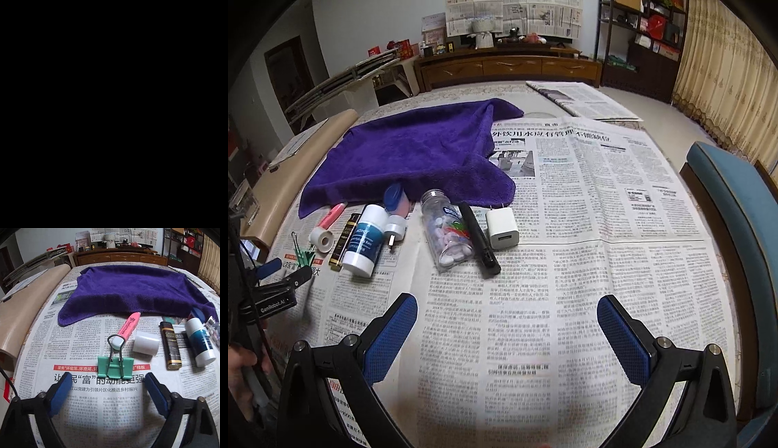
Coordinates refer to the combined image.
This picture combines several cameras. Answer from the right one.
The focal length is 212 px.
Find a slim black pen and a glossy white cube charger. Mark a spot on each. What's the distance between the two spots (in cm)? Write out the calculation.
Slim black pen: at (479, 237), depth ≈ 19.1 cm
Glossy white cube charger: at (501, 227), depth ≈ 18.9 cm
Difference across the image ≈ 2.3 cm
Depth difference = 19.1 - 18.9 = 0.2 cm
Distance = sqrt(difference across the image^2 + depth difference^2) = sqrt(2.3^2 + 0.2^2) = 2.3 cm
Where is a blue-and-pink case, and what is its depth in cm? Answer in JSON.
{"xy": [396, 202], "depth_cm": 20.8}
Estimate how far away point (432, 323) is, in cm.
16.7
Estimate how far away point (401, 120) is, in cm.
34.9
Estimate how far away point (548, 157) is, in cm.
28.3
